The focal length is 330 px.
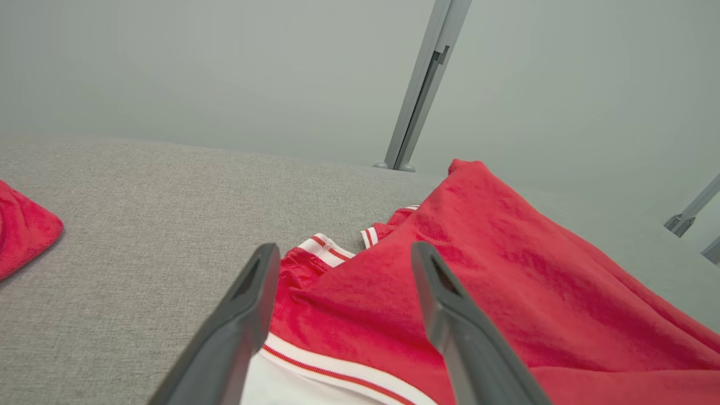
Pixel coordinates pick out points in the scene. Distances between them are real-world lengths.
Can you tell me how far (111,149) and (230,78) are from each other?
0.311 metres

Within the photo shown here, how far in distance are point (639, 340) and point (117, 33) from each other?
79.1 centimetres

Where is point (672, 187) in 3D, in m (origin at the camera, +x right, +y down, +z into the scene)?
(0.942, -0.048, 0.985)

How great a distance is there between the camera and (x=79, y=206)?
0.269 meters

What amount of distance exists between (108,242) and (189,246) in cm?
5.8

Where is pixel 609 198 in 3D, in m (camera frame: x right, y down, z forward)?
(0.733, -0.012, 0.970)

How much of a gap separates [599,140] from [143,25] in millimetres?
1026

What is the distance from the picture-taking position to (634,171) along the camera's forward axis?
36.52 inches

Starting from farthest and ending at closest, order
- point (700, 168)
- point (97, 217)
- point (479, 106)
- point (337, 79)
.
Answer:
point (700, 168) → point (479, 106) → point (337, 79) → point (97, 217)

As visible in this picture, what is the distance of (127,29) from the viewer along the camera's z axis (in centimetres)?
55.0

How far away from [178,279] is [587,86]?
2.944 feet

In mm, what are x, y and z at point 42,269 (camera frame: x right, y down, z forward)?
(-218, 45, 212)

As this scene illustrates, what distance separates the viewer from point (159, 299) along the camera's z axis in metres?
0.214

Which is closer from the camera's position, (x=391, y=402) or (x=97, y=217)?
(x=391, y=402)

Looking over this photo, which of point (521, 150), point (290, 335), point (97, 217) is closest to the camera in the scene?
point (290, 335)

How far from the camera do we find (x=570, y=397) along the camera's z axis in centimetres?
19.8

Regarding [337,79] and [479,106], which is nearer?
[337,79]

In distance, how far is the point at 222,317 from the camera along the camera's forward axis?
0.241ft

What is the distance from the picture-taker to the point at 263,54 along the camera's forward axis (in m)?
0.612

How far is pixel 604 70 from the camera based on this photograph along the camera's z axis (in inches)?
29.43

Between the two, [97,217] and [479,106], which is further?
[479,106]

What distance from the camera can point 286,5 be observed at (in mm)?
577

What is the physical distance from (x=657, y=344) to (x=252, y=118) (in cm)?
68.1
